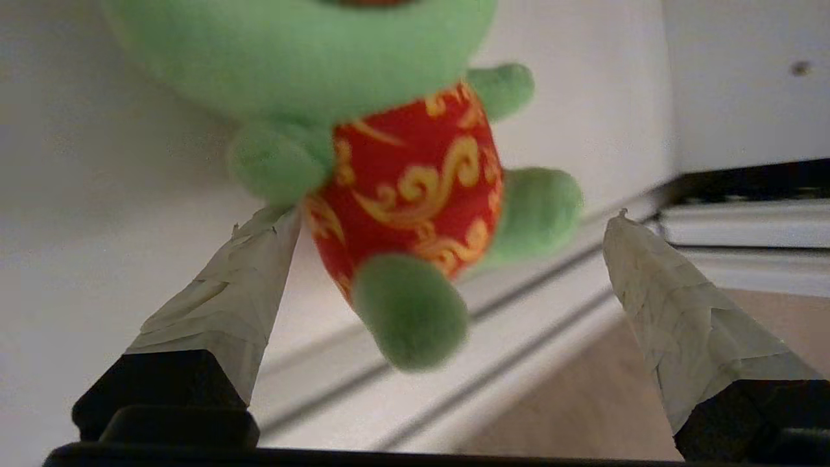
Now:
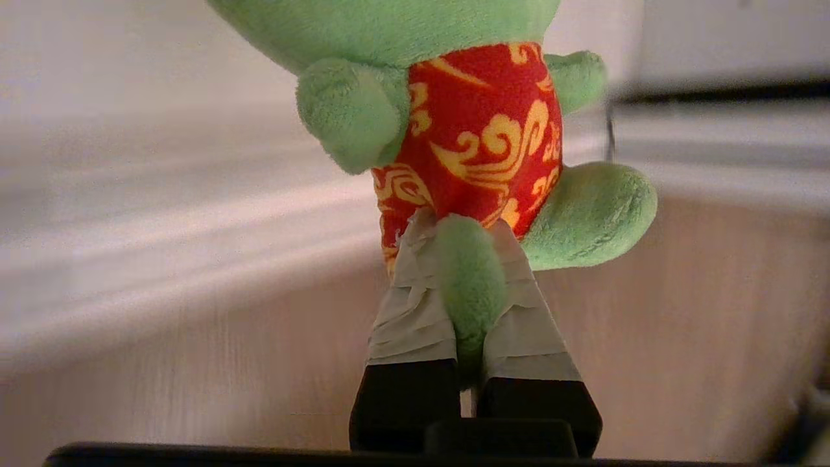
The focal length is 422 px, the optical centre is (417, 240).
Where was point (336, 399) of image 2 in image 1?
out of view
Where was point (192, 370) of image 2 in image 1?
out of view
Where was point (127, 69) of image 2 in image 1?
[76, 354]
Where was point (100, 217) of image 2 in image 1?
out of view
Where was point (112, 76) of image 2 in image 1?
[53, 372]
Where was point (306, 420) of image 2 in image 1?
out of view
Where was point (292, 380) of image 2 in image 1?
out of view
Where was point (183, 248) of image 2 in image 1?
out of view
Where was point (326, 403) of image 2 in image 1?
out of view
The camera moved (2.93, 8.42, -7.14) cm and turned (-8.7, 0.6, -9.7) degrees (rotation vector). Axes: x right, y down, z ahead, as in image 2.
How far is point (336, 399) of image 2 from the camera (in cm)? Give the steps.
Match in image 1: out of view, so can't triangulate
Estimated depth ≈ 40.4 cm
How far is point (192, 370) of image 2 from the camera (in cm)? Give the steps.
Match in image 1: out of view, so can't triangulate
Estimated depth ≈ 32.4 cm
